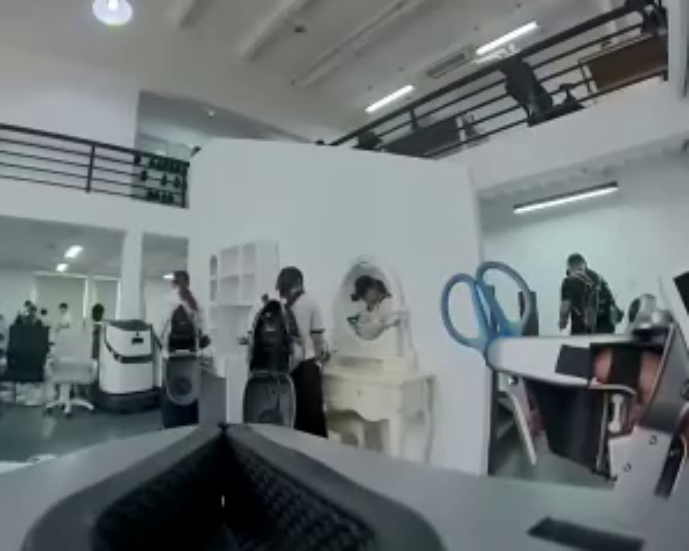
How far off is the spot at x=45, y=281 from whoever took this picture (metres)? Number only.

5.676

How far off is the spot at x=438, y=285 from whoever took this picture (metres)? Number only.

2.345

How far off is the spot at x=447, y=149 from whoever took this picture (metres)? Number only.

4.100

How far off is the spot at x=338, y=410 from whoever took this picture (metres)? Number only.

2.291

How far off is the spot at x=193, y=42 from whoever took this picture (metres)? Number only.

5.044

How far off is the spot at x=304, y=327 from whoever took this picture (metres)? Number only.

2.302

